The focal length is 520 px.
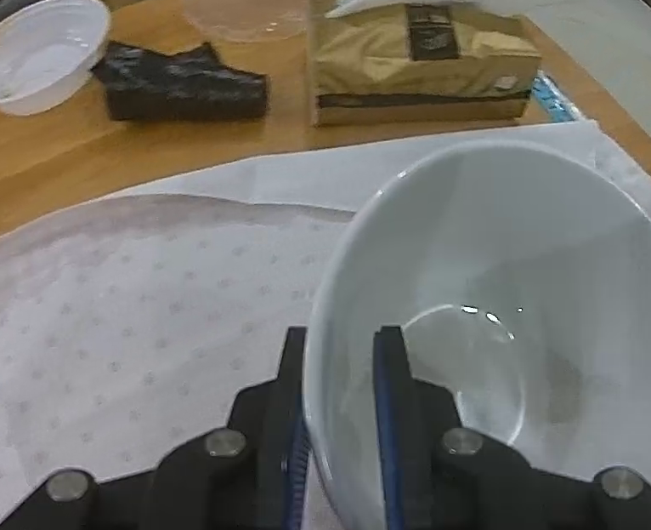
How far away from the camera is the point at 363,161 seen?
0.326 metres

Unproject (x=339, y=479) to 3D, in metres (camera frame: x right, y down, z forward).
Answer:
(0.002, 0.044, 0.100)

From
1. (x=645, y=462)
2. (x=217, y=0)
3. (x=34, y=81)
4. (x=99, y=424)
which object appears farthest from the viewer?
(x=217, y=0)

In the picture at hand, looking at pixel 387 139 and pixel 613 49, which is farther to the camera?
pixel 613 49

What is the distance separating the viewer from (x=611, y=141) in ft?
1.113

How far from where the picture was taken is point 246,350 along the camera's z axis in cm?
28.2

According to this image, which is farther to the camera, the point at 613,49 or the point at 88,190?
the point at 613,49

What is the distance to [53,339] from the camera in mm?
281

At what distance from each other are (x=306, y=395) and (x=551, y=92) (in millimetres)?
373

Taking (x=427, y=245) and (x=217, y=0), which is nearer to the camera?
(x=427, y=245)

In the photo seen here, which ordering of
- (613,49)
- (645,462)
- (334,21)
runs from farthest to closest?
(613,49), (334,21), (645,462)

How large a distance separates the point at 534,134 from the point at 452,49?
85 millimetres

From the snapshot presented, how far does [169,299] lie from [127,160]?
119mm

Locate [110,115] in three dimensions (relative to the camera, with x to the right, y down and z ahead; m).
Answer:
(-0.158, -0.105, 0.346)

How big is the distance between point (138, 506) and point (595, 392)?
139 millimetres

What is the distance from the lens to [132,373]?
0.274 meters

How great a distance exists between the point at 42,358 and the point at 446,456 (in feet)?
0.893

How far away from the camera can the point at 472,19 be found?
315mm

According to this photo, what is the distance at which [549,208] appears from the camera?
0.461 feet

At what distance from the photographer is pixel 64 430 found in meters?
0.255

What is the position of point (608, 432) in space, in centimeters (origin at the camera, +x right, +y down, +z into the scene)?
(8.8, 5.6, 14.2)

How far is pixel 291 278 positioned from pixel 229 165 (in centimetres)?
8.7

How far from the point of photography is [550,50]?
41.0cm
